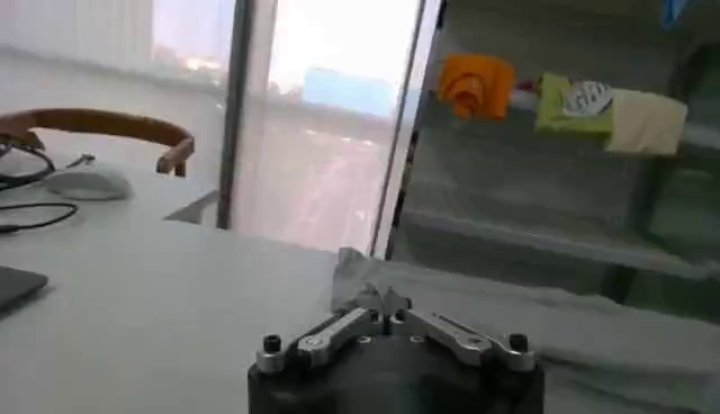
- Say which is nearer to the lens: the shirt located at (563, 320) or the surface at (88, 61). Return JSON.
- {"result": "shirt located at (563, 320)"}
- Say which is nearer to the lens: the surface at (249, 149) or the surface at (435, 167). Return JSON.
- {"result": "surface at (435, 167)"}
- Can you estimate how far the surface at (524, 178) is from the shirt located at (563, 320)? (in metres) Return JSON.
- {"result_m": 1.03}
- In three-dimensional space, how far apart are the surface at (88, 61) and the surface at (249, 149)? (in metres) Return JSON.
- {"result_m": 0.75}
- Give the depth of the surface at (524, 178) relative to the camera. (in metres) Return JSON.
- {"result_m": 1.36}
